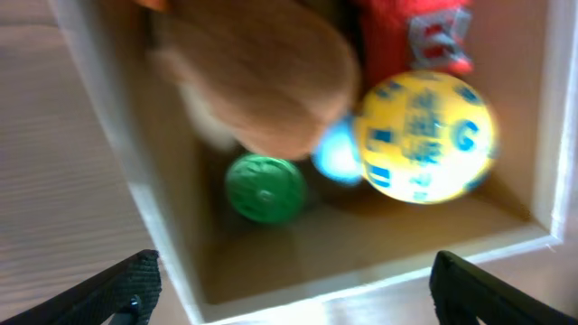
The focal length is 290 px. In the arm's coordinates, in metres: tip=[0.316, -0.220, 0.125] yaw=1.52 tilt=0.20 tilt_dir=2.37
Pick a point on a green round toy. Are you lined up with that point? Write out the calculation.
Green round toy: at (264, 181)
Where the gripper would land: (268, 166)
Offset right in the picture ~ -0.003 m
Offset up in the picture ~ -0.010 m
Picture right, in the arm's axes = (cos(yaw), sin(yaw)) = (cos(1.52), sin(1.52)) = (0.051, 0.999)
Picture up, in the arm's axes = (-sin(yaw), cos(yaw)) = (-0.999, 0.051)
Move = offset right * picture right + offset up * picture up = -0.003 * (0.051, 0.999) + (-0.010) * (-0.999, 0.051) = (0.010, -0.004) m
Target = tip + move = (0.316, -0.220) + (0.010, -0.004) = (0.326, -0.224) m
Length of the move = sqrt(0.010**2 + (-0.004)**2) = 0.011 m
Lined up (within 0.02 m)? 0.011 < 0.02, so yes
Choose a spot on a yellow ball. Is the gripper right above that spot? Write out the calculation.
Yellow ball: at (426, 129)
Where the gripper would land: (268, 166)
Offset right in the picture ~ 0.063 m
Offset up in the picture ~ 0.038 m
Picture right, in the arm's axes = (cos(yaw), sin(yaw)) = (cos(1.52), sin(1.52)) = (0.051, 0.999)
Picture up, in the arm's axes = (-sin(yaw), cos(yaw)) = (-0.999, 0.051)
Move = offset right * picture right + offset up * picture up = 0.063 * (0.051, 0.999) + 0.038 * (-0.999, 0.051) = (-0.035, 0.065) m
Target = tip + move = (0.316, -0.220) + (-0.035, 0.065) = (0.281, -0.155) m
Length of the move = sqrt((-0.035)**2 + 0.065**2) = 0.074 m
Lined up (within 0.02 m)? 0.074 >= 0.02, so no
